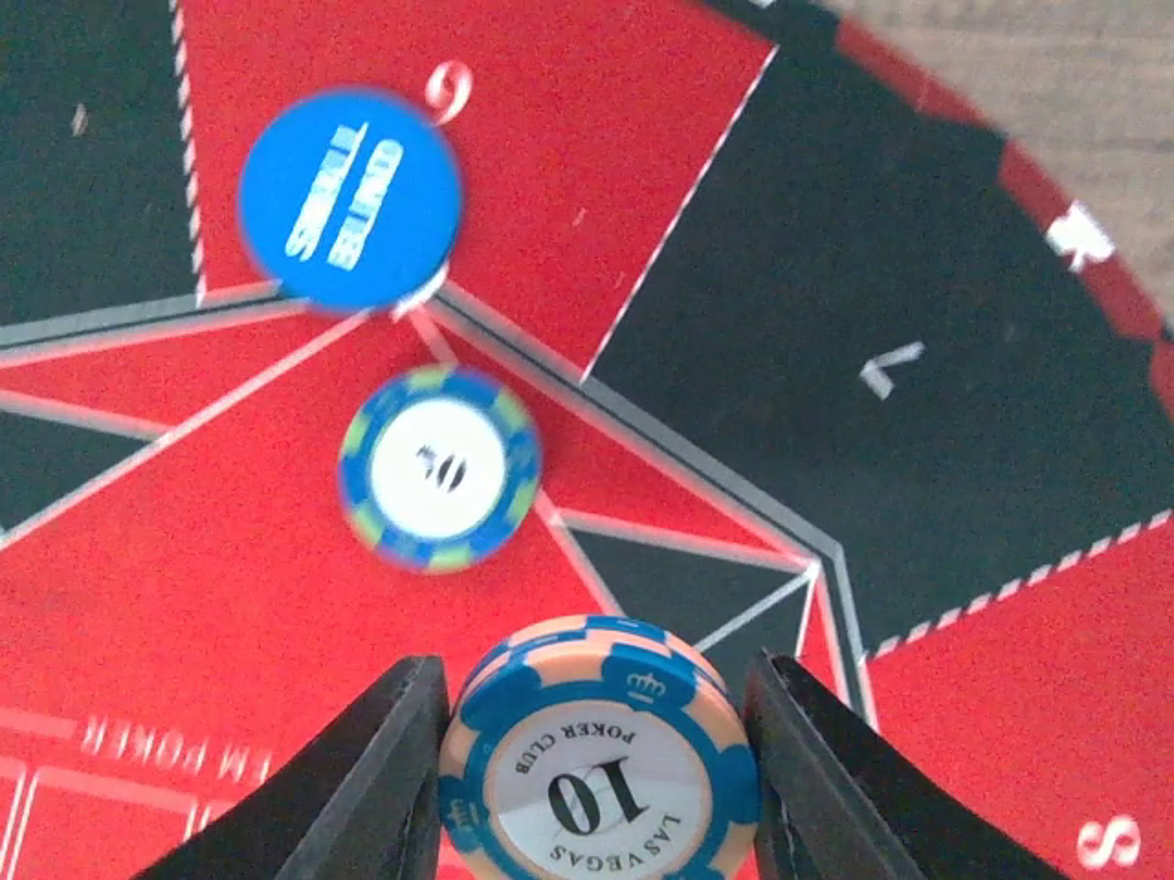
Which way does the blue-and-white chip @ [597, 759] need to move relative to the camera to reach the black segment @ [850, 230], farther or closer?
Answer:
Farther.
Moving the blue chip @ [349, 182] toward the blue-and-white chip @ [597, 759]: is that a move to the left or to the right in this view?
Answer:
Right.
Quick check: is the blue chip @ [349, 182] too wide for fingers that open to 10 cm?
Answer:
No.
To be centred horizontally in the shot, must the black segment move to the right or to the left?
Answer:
Left.
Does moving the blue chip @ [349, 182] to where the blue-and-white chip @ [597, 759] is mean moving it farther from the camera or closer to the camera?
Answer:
Closer.
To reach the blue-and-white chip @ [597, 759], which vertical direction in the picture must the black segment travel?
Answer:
Down.
